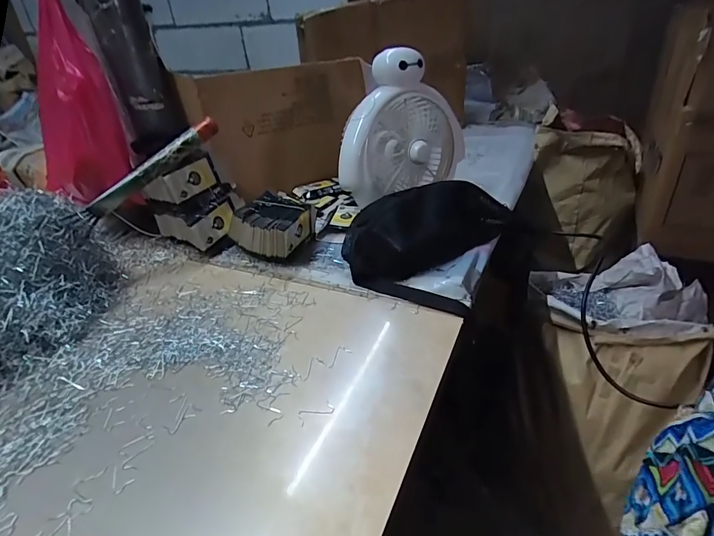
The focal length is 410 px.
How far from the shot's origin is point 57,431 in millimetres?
400

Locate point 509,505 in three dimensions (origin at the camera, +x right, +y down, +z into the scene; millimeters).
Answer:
(340, 528, 906)

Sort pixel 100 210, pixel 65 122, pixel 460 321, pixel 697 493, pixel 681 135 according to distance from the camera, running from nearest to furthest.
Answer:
pixel 697 493, pixel 460 321, pixel 100 210, pixel 65 122, pixel 681 135

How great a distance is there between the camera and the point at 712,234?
78.7 centimetres

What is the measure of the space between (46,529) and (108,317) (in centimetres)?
28.1

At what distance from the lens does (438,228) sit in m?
0.607

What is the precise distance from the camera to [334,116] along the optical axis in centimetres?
91.2

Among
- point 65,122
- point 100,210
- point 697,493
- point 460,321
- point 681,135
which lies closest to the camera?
point 697,493

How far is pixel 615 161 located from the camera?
1.027m

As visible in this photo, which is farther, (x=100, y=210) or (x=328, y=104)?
(x=328, y=104)

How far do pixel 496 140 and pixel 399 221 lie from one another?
75.9 cm

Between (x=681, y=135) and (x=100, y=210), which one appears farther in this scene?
(x=681, y=135)

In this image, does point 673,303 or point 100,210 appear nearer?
point 100,210

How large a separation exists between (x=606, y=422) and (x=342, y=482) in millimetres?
653

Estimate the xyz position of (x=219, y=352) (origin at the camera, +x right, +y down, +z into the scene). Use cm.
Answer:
(-16.1, 9.9, 47.9)

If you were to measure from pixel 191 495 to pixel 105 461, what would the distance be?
97 mm

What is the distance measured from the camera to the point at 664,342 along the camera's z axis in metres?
0.751

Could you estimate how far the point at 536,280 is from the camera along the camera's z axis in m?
0.929

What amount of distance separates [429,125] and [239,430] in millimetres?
624

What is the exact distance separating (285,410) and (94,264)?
37.7 centimetres

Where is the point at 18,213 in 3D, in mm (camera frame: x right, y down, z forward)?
(-417, -67, 505)

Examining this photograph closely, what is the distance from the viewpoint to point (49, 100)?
0.647 m

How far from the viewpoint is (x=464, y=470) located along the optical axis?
936 millimetres
